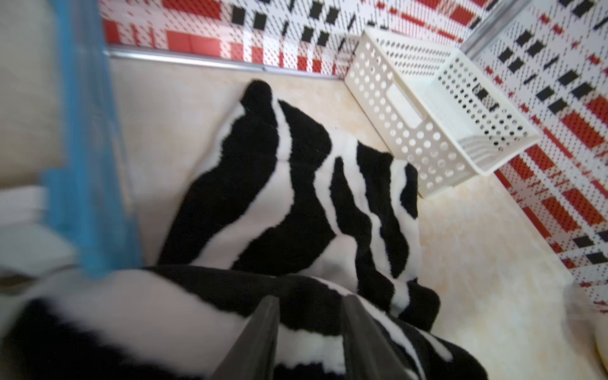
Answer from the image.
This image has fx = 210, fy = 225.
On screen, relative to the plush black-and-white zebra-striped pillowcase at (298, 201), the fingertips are lower.
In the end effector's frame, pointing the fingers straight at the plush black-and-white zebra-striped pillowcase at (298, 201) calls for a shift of 0.8cm to the left and 2.1cm down.
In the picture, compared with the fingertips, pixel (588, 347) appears lower.
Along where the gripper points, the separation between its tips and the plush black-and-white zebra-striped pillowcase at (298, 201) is 12.4cm.
